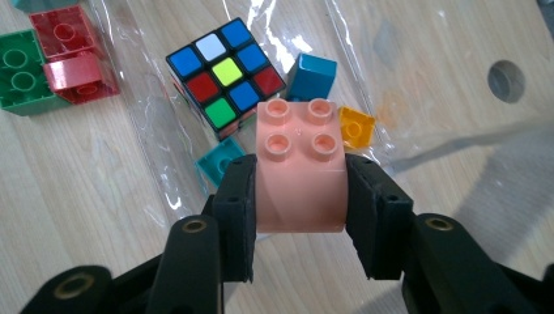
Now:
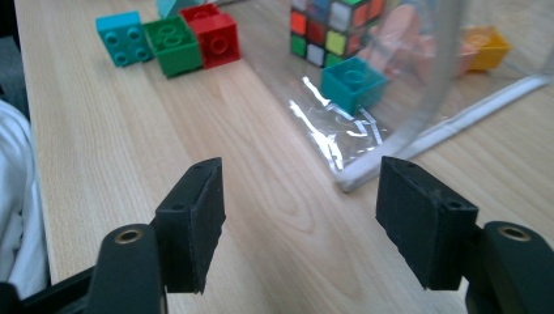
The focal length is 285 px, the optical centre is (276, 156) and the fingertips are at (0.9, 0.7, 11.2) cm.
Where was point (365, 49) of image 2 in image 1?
[241, 132]
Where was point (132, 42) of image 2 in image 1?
out of view
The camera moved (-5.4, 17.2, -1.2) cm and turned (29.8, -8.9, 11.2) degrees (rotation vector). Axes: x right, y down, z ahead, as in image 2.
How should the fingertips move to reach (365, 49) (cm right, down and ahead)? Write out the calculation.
Same point in image 1: (241, 132)
Lens distortion: small
Corrected for the turn = (241, 132) rotated by (-29.8, 8.9, -11.2) degrees = (296, 291)
Disparity in y = 291 - 49 = 242 px
Pixels from centre = 291 - 156 = 135 px
Depth = (focal length * move down - pixels from centre * move ahead) / disparity = (285 * 17.2 - 135 * (-1.2)) / 242 = (4902 - (-162)) / 242 = 5064 / 242 = 20.9 cm
Right of the camera = (x - centre x) * depth / focal length = (365 - 276) * 20.9 / 285 = 6.5 cm
Down from the camera = (y - centre y) * depth / focal length = (49 - 156) * 20.9 / 285 = -7.8 cm
From the fingertips = (right, down, depth) - fingertips = (6.5, -7.8, 20.9) - (0.9, 0.7, 11.2) = (5.6, -8.5, 9.7) cm
Between the fingers? no
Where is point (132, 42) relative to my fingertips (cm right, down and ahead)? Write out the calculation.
Same point in image 1: out of view, so can't triangulate
Estimated depth ~ 21.9 cm
Right of the camera ~ -11.2 cm
Down from the camera ~ -8.9 cm
From the fingertips = (right, down, depth) - fingertips = (-11.2, -8.9, 21.9) - (0.9, 0.7, 11.2) = (-12.1, -9.6, 10.7) cm
Between the fingers? no
